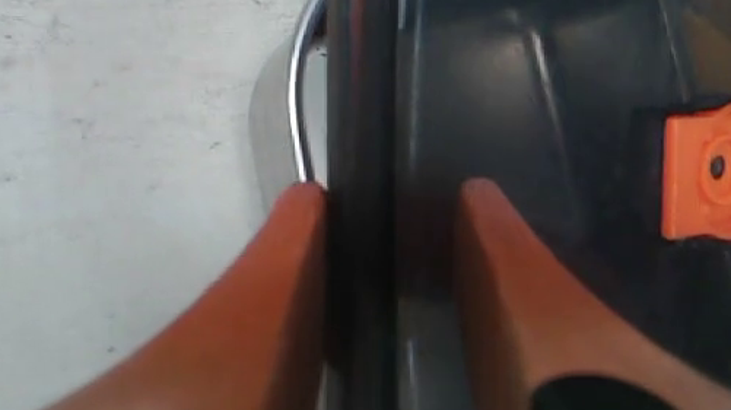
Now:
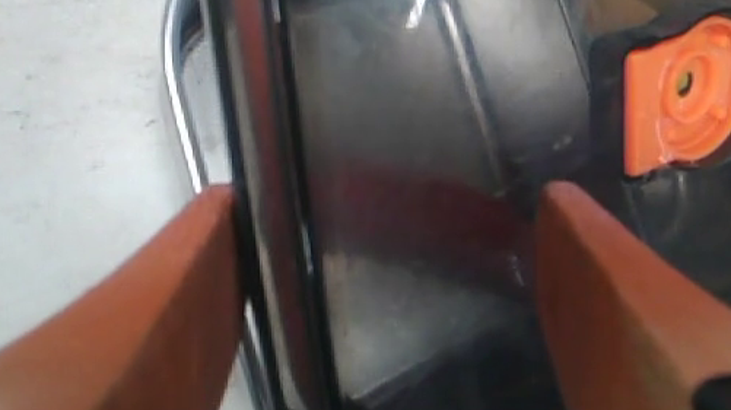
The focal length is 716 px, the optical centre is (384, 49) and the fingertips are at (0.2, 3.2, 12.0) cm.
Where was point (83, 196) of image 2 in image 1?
[138, 216]
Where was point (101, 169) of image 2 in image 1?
[159, 190]
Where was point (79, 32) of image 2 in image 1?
[152, 41]
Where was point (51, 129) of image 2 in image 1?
[113, 141]
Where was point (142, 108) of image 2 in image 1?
[208, 128]
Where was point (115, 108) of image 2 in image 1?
[181, 125]
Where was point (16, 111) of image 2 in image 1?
[79, 119]
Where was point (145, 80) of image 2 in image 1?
[213, 98]
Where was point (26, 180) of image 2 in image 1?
[80, 194]
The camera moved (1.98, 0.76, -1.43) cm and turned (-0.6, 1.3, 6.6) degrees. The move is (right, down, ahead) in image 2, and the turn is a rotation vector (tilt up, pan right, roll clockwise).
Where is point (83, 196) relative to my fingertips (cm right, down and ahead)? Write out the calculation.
Same point in image 1: (138, 216)
Lens distortion: small
Corrected for the turn = (138, 216) rotated by (0.6, -1.3, -6.6) degrees = (141, 238)
Shift in x = 141 − 83 = 58 px
Pixels from centre = 141 − 384 = -243 px
Depth = (focal length × move right − pixels from centre × move ahead) / shift = (716 × 1.98 − (-243) × (-1.43)) / 58 = (1417.68 − 347.49) / 58 = 1070.19 / 58 = 18.5 cm
Right of the camera ≈ -7.6 cm
Down from the camera ≈ 3.7 cm
Offset = (right, down, depth) − fingertips = (-7.6, 3.7, 18.5) − (0.2, 3.2, 12.0) = (-7.8, 0.5, 6.5) cm
Between the fingers? no
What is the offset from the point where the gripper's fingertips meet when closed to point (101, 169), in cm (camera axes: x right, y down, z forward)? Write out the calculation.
Same point in image 1: (159, 190)
Lens distortion: small
Corrected for the turn = (159, 190) rotated by (0.6, -1.3, -6.6) degrees = (159, 209)
Shift in x = 159 − 101 = 58 px
Pixels from centre = 159 − 384 = -225 px
Depth = (focal length × move right − pixels from centre × move ahead) / shift = (716 × 1.98 − (-225) × (-1.43)) / 58 = (1417.68 − 321.75) / 58 = 1095.93 / 58 = 18.9 cm
Right of the camera = (x − centre x) × depth / focal length = (101 − 384) × 18.9 / 716 = -7.5 cm
Down from the camera = (y − centre y) × depth / focal length = (169 − 49) × 18.9 / 716 = 3.2 cm
Offset = (right, down, depth) − fingertips = (-7.5, 3.2, 18.9) − (0.2, 3.2, 12.0) = (-7.7, 0.0, 6.9) cm
Between the fingers? no
